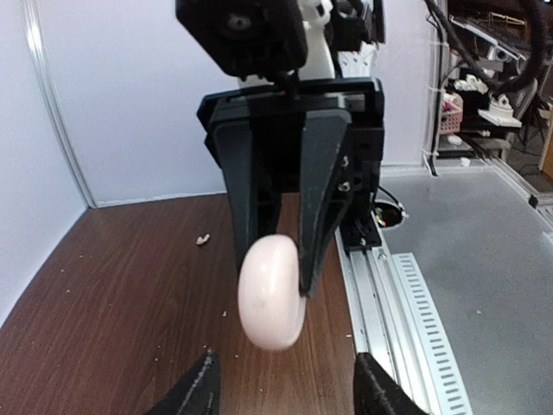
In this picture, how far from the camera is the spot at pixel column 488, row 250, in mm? 443
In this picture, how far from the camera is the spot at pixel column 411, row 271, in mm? 437
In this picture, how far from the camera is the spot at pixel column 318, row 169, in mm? 120
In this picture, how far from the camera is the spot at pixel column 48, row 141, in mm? 617
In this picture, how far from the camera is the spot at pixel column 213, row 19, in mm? 73
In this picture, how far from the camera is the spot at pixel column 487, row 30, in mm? 415
